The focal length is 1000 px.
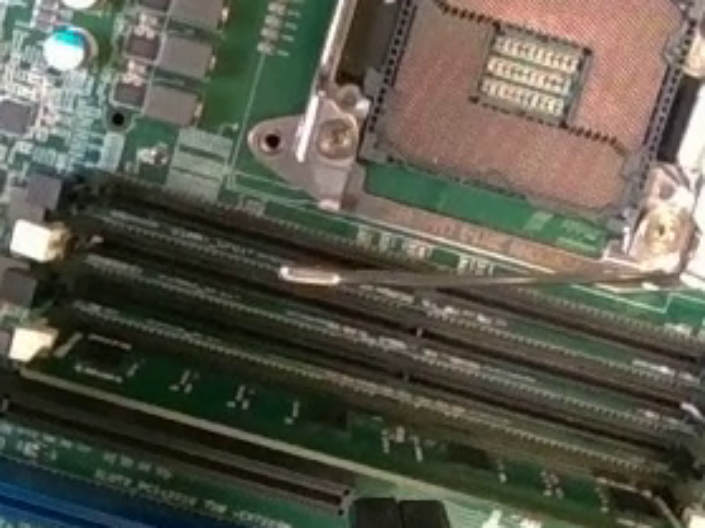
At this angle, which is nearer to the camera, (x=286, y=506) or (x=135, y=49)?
(x=135, y=49)

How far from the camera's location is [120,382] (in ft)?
0.627

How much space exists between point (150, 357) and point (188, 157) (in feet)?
0.138

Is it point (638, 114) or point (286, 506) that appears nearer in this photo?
point (638, 114)

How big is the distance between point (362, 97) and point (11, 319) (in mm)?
90

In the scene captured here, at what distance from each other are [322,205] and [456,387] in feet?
0.159

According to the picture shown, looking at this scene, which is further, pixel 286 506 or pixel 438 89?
pixel 286 506

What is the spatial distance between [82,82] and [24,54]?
1.4 centimetres

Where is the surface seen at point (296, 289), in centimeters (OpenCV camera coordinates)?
(-1.2, 0.5, 21.2)

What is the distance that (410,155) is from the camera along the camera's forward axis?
207mm

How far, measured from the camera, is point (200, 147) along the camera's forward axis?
208 mm

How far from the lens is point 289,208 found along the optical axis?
0.212 m

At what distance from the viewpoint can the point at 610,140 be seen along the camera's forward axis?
20.7cm

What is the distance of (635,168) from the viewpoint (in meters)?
0.208

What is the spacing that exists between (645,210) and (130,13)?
115 millimetres

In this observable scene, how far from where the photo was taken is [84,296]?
0.685 feet

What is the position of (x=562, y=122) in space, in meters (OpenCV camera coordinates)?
(0.044, -0.030, 0.207)

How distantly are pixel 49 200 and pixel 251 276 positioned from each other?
0.148 feet

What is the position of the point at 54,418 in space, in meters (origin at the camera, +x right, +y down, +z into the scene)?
(-0.063, 0.032, 0.212)

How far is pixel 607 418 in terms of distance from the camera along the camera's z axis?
0.219 metres

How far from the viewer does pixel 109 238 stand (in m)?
0.207
